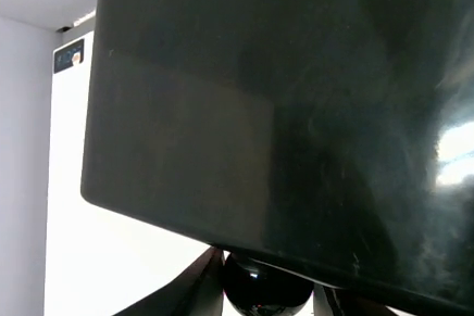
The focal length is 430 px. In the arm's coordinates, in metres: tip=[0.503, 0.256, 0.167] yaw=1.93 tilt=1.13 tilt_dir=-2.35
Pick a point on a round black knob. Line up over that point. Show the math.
Round black knob: at (267, 294)
Going straight down, the gripper lands at: (270, 258)
Offset right in the image ≈ 0.009 m
Offset up in the image ≈ -0.011 m
Image right, in the arm's axes = (cos(yaw), sin(yaw)) = (cos(1.93), sin(1.93)) = (-0.352, 0.936)
Image up, in the arm's axes = (-sin(yaw), cos(yaw)) = (-0.936, -0.352)
Move = offset right · image right + offset up · image up = 0.009 · (-0.352, 0.936) + (-0.011) · (-0.936, -0.352) = (0.007, 0.012) m
Goal = tip + move = (0.503, 0.256) + (0.007, 0.012) = (0.510, 0.268) m
Distance to move = √(0.007² + 0.012²) = 0.014 m
Lined up already (within 0.02 m)? 0.014 < 0.02, so yes
